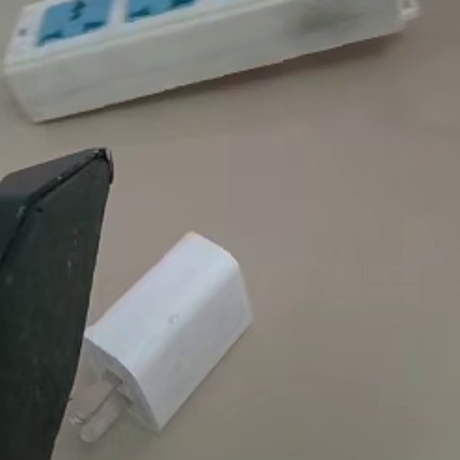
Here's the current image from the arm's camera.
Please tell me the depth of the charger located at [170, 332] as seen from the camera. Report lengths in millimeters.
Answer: Around 206mm.
